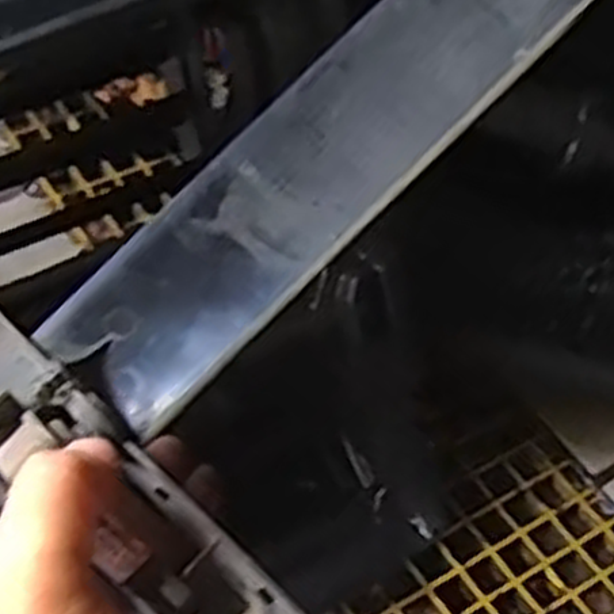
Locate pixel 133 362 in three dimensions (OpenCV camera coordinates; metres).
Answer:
(-0.058, 0.019, 0.356)

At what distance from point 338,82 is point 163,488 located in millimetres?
153

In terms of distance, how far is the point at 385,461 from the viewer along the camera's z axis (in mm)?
1005

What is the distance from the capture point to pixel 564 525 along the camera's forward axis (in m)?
1.043

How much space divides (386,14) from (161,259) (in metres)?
0.117

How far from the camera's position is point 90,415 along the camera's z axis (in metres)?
0.336

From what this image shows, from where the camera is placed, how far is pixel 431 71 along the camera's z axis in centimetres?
38.6

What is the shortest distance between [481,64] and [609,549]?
753 mm

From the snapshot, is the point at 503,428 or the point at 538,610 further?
the point at 503,428

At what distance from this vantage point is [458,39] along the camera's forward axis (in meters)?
0.388

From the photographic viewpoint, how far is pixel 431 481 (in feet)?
3.357

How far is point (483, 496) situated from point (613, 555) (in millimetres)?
137

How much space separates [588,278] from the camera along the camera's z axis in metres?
1.088

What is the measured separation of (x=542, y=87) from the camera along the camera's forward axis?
1010 mm

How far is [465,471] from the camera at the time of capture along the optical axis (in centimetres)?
104.8

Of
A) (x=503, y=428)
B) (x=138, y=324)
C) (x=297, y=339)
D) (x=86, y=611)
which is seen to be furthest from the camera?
(x=503, y=428)

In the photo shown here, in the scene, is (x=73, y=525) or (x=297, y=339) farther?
(x=297, y=339)

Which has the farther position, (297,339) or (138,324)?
(297,339)

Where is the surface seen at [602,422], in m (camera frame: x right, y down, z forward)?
(0.309, 0.122, 1.119)

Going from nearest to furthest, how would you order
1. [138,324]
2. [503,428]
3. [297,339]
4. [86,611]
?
[86,611]
[138,324]
[297,339]
[503,428]

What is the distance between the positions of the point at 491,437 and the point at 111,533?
79.2cm

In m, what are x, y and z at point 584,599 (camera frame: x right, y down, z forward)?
(0.264, 0.278, 0.995)

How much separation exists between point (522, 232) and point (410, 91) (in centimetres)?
70.0
